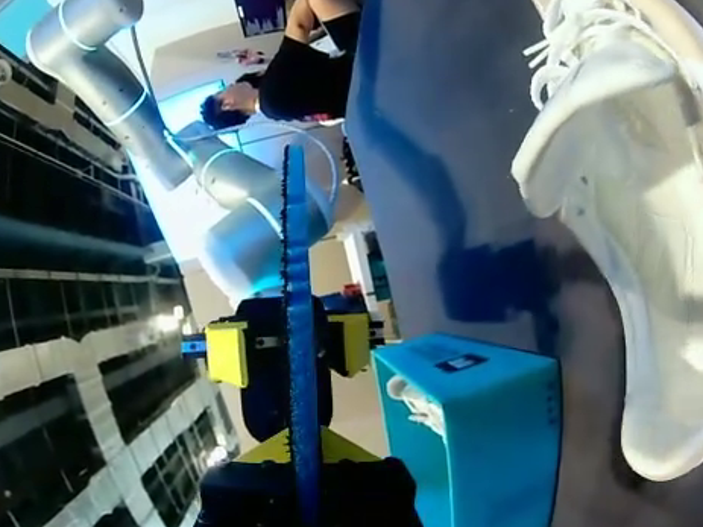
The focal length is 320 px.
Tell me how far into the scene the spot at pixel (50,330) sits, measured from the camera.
3.0 m, roughly.
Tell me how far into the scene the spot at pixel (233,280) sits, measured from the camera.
0.3 m, roughly.
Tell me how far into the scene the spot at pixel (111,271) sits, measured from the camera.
4.6 m, roughly.
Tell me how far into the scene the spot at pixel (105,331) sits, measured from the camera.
4.1 m, roughly.
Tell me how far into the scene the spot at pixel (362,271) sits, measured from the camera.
1.7 m, roughly.
